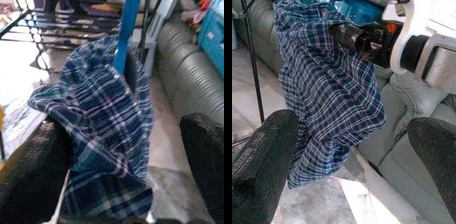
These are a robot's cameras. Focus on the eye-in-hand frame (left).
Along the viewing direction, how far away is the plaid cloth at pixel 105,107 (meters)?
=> 0.11 meters
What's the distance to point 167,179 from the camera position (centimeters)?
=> 86 centimeters
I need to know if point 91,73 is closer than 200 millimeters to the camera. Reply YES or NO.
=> YES
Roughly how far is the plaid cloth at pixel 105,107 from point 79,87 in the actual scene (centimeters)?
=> 2 centimeters
